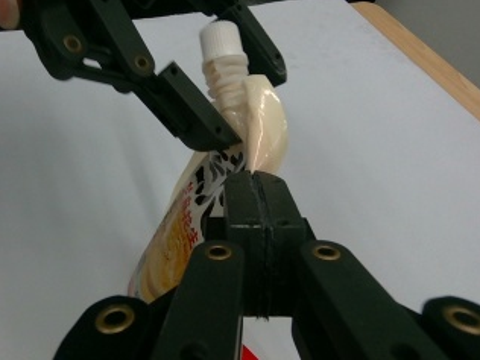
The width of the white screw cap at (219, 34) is 1.5 cm.
